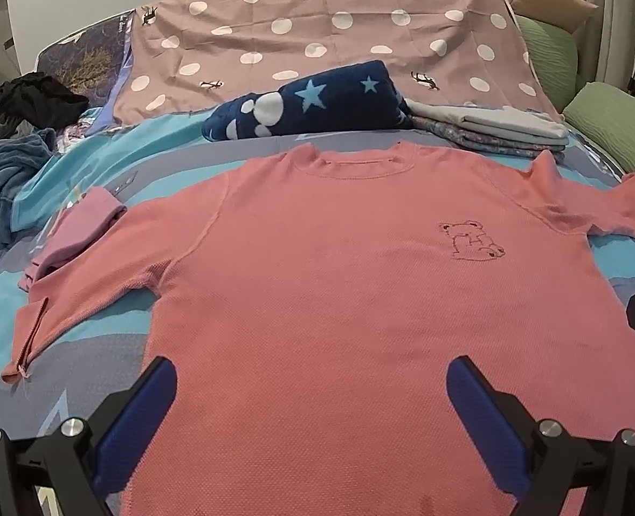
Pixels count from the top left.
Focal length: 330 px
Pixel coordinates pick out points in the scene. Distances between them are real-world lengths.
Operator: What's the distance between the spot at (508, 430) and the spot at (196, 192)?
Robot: The distance is about 340 mm.
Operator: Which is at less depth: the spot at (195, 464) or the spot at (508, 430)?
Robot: Pretty sure it's the spot at (508, 430).
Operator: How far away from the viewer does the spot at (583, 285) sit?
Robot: I'd say 217 mm.
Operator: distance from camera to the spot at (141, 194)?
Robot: About 385 mm from the camera.
